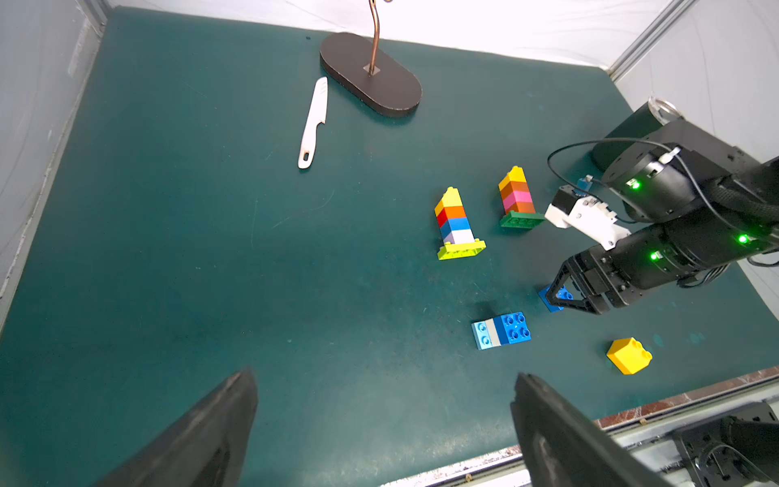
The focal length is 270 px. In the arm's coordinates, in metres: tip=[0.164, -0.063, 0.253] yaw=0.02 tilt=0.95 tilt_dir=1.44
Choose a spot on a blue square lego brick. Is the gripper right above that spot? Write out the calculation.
Blue square lego brick: at (564, 295)
Spot straight below the gripper: (341, 384)
Offset right in the image ≈ 0.301 m
Offset up in the image ≈ 0.103 m
Image right, in the arm's axes = (cos(yaw), sin(yaw)) = (cos(0.02), sin(0.02)) = (1.000, 0.020)
Image up, in the arm's axes = (-sin(yaw), cos(yaw)) = (-0.020, 1.000)
Move = offset right · image right + offset up · image up = 0.301 · (1.000, 0.020) + 0.103 · (-0.020, 1.000) = (0.299, 0.109) m
New position = tip + move = (0.164, -0.063) + (0.299, 0.109) = (0.463, 0.046) m
Length of the move = √(0.299² + 0.109²) = 0.318 m
Lined up (within 0.02 m)? 0.318 ≥ 0.02, so no
